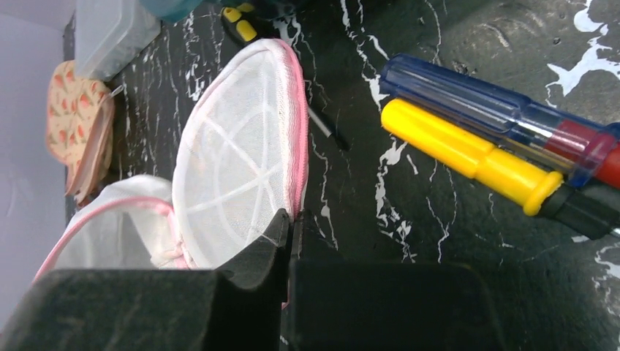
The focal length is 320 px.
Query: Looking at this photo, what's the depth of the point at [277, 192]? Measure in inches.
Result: Around 7.3 inches.
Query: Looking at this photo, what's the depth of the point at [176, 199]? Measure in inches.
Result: Around 8.8 inches.
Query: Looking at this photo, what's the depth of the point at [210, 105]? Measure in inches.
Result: Around 8.5 inches.
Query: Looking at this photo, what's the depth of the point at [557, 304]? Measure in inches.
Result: Around 4.8 inches.
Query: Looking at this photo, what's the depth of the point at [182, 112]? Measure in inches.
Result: Around 13.1 inches.
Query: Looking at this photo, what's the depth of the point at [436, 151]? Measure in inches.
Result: Around 5.6 inches.
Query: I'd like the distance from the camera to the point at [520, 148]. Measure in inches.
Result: Around 4.7 inches.
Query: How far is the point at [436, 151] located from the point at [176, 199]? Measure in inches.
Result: Around 6.9 inches.
